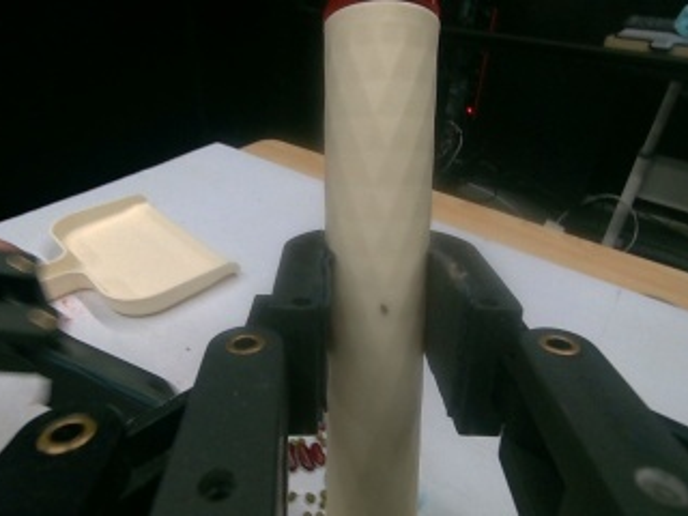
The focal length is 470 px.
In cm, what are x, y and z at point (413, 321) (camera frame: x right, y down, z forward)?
(1.4, 1.3, 9.7)

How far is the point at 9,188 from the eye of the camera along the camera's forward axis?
39.01 inches

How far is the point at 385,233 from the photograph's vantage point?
0.092 m

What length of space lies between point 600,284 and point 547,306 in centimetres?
6.4

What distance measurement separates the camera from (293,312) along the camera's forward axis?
77 mm

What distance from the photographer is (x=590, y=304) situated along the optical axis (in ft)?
1.246

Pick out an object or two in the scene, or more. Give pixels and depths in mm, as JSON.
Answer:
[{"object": "handle", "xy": [377, 267], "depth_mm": 93}, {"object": "dustpan", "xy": [134, 256], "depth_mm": 413}]

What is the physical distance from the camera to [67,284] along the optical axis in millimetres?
364

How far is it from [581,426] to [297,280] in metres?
0.050

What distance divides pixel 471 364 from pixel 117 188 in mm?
535

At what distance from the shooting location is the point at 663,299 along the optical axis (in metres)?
0.406

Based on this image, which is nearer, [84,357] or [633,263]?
[84,357]

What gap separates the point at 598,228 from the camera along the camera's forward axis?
1685mm

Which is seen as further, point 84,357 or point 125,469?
point 84,357

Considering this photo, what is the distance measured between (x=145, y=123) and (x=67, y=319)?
1.020 meters

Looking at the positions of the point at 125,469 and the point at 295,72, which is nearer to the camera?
the point at 125,469

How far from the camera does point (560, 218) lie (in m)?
1.782

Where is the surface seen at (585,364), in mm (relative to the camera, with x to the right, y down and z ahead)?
(35, 15, 68)
